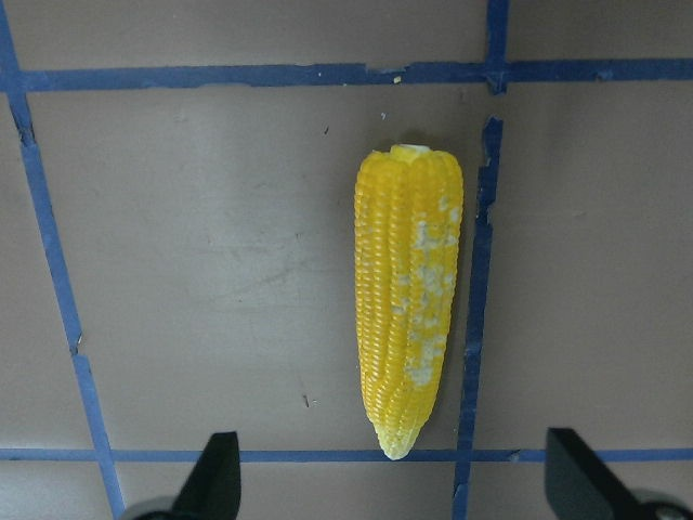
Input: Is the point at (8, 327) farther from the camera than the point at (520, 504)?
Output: no
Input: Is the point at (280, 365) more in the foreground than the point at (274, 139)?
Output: no
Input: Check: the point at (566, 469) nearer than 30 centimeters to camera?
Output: yes
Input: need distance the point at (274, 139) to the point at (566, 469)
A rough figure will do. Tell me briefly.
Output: Just about 20 centimeters.
